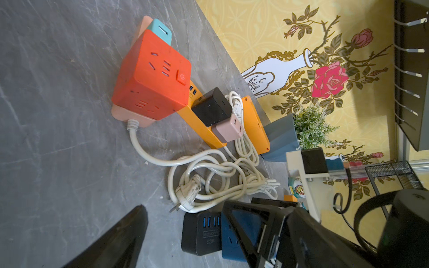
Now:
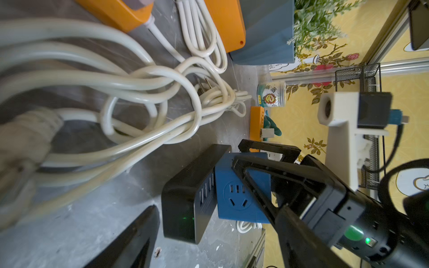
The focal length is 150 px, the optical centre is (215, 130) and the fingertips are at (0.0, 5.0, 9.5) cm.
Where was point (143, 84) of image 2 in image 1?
[223, 168]
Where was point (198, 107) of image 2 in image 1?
[244, 181]
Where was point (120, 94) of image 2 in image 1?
[215, 171]
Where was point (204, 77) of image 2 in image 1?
[246, 168]
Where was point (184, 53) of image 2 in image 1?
[236, 157]
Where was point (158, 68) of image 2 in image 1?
[228, 162]
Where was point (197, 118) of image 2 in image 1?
[244, 188]
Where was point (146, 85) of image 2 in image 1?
[224, 168]
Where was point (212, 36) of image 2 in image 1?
[250, 147]
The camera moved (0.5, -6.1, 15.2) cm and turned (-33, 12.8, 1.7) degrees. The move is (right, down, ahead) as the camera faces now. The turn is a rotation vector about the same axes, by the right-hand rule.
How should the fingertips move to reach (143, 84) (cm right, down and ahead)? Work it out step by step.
In image 1: (223, 168)
Lens distortion: small
Corrected for the turn = (223, 168) rotated by (33, -12.8, -1.7) degrees = (188, 79)
Parallax in x = 188 - 143 = 45 px
Pixels from centre = 188 - 215 = -27 px
Depth = (focal length * move right - pixels from centre * move ahead) / parallax = (150 * 0.5 - (-27) * 15.2) / 45 = (75 - (-410.4)) / 45 = 485.4 / 45 = 10.8 cm
Right of the camera ≈ -5.2 cm
Down from the camera ≈ -3.1 cm
From the fingertips = (right, down, depth) - fingertips = (-5.2, -3.1, 10.8) - (0.0, 5.0, 9.5) = (-5.2, -8.1, 1.3) cm
If I closed now, would that point be between the fingertips? no
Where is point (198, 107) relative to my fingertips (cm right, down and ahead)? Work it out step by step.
In image 1: (244, 181)
Lens distortion: small, but non-square pixels can throw off triangulation
Depth ≈ 14.2 cm
Right of the camera ≈ -1.7 cm
Down from the camera ≈ -2.0 cm
From the fingertips = (right, down, depth) - fingertips = (-1.7, -2.0, 14.2) - (0.0, 5.0, 9.5) = (-1.7, -7.0, 4.7) cm
If I closed now, would that point be between the fingertips? no
